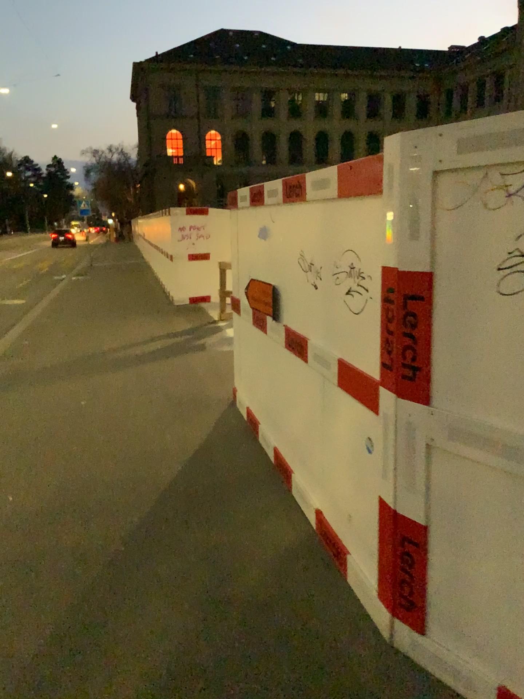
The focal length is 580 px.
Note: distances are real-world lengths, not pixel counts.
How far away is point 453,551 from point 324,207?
1.76 m

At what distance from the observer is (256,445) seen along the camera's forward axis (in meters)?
4.76

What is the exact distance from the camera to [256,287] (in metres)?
4.62

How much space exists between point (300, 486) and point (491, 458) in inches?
76.2

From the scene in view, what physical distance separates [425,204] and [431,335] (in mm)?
478

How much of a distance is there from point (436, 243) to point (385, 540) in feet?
4.15

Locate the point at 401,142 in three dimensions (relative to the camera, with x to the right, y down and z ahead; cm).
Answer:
(51, -72, 212)

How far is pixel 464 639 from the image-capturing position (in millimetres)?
2240

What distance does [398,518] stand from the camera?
2.41m

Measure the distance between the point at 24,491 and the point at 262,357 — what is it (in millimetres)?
1965

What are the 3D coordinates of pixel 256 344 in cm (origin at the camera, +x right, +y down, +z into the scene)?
(-3, 2, 472)

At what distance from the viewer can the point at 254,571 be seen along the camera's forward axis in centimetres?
311

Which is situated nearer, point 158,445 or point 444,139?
point 444,139

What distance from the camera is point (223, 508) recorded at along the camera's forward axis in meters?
3.79

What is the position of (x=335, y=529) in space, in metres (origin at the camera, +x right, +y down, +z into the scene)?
(0.40, 1.00, 3.12)

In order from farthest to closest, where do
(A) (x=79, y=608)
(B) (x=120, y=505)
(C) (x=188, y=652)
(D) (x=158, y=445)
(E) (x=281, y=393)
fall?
(D) (x=158, y=445), (E) (x=281, y=393), (B) (x=120, y=505), (A) (x=79, y=608), (C) (x=188, y=652)

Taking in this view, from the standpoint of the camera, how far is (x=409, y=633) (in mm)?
2465

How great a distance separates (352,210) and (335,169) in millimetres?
204

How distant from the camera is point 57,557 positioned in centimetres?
328

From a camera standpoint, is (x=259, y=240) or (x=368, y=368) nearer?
(x=368, y=368)

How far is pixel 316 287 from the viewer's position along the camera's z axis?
3.25 m

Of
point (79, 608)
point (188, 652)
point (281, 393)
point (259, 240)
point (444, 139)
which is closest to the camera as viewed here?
point (444, 139)

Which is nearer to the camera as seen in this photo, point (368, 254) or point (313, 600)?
point (368, 254)
